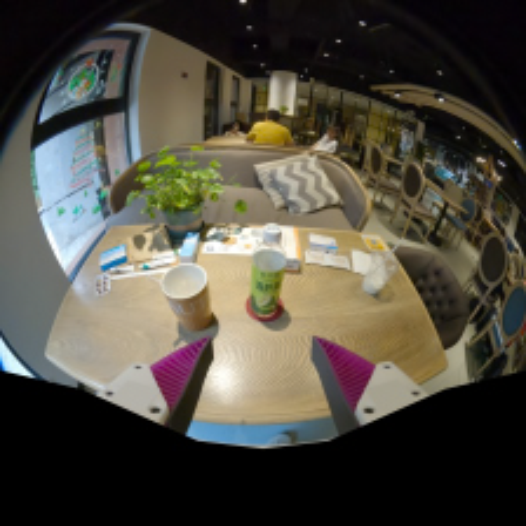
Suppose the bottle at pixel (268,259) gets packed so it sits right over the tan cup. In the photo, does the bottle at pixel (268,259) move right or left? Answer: left
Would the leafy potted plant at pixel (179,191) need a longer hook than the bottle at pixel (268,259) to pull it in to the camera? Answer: yes
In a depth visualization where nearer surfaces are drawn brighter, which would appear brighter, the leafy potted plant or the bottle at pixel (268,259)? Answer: the bottle
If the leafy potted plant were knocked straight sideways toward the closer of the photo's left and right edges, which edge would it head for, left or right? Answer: left
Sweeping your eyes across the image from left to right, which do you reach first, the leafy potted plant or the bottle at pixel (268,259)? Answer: the leafy potted plant
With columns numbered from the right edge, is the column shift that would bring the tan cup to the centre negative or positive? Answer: negative
